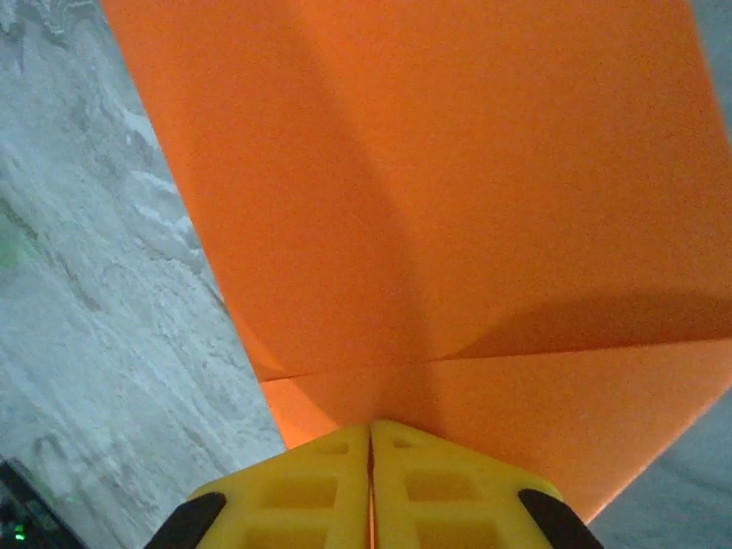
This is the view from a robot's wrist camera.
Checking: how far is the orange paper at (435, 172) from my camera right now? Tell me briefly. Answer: It's about 70 mm away.
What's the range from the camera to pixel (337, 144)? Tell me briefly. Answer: 78 mm, roughly.
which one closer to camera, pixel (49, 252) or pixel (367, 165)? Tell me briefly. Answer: Pixel (367, 165) is nearer.
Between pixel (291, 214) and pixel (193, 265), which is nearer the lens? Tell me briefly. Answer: Pixel (291, 214).
